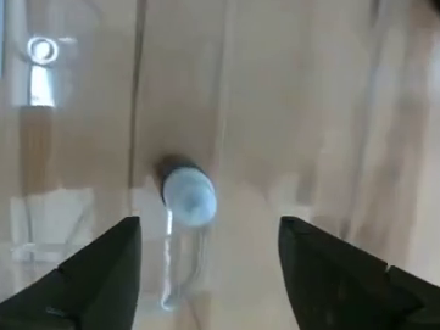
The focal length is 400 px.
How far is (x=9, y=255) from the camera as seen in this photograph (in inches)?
6.27

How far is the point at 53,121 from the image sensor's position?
153 millimetres

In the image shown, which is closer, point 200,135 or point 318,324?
point 318,324

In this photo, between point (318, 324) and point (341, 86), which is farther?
point (341, 86)

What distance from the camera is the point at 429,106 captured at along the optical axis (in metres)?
0.196

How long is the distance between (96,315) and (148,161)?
107 millimetres

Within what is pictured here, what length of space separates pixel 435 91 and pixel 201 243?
130 millimetres

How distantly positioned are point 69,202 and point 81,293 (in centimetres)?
10.6

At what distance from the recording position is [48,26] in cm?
14.5

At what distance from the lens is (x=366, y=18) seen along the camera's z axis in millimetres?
179

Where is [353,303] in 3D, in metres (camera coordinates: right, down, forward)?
(0.025, 0.026, 0.077)

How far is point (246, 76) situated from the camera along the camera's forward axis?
0.170 meters

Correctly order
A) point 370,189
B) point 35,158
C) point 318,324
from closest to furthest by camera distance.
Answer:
point 318,324 → point 35,158 → point 370,189

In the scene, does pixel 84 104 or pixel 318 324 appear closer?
pixel 318 324

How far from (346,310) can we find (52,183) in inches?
4.87

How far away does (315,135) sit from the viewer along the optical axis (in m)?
0.184

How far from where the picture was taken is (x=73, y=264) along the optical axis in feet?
0.242

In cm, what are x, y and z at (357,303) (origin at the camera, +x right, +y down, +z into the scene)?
(2.5, 2.6, 7.6)

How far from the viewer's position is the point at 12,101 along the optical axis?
14.7 cm

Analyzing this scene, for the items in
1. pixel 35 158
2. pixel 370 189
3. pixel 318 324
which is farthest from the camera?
pixel 370 189

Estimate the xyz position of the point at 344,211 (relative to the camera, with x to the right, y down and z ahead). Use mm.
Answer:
(59, 22, 197)

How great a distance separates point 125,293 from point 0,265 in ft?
0.350

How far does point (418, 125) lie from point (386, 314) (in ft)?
0.497
